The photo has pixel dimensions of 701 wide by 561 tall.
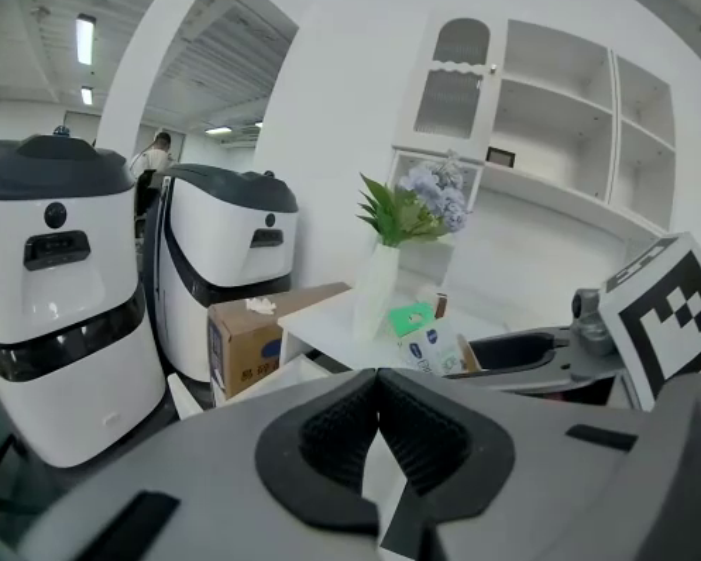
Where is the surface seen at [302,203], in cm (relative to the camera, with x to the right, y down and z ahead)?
(-26.7, -41.9, 112.0)

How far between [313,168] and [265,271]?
24.12 inches

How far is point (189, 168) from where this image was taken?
623 mm

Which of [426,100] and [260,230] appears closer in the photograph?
[426,100]

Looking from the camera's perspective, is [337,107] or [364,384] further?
[337,107]

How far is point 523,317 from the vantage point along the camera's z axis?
0.692 meters

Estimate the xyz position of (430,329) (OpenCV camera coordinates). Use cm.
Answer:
(6.3, 3.9, 16.0)

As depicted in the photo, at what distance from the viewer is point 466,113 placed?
476 mm

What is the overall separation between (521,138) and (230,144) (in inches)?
218.20

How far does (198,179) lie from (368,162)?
2.294ft

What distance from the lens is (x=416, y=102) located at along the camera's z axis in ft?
1.766

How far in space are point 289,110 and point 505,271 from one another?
4.811ft

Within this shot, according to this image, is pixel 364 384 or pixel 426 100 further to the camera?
pixel 426 100

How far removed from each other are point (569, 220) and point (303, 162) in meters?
1.284

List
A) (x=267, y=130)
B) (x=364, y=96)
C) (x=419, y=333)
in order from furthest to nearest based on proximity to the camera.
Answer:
(x=267, y=130), (x=364, y=96), (x=419, y=333)

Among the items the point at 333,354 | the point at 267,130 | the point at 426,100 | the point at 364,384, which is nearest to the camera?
the point at 364,384

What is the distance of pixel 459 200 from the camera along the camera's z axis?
313 mm

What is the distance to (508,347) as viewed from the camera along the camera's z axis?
16.7 cm

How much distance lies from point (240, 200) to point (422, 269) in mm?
726

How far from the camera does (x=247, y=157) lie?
4.125 metres

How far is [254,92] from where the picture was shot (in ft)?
8.186

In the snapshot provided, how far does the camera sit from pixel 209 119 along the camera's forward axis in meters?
3.366

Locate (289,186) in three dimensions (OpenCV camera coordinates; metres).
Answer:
(-0.355, -0.535, 1.148)
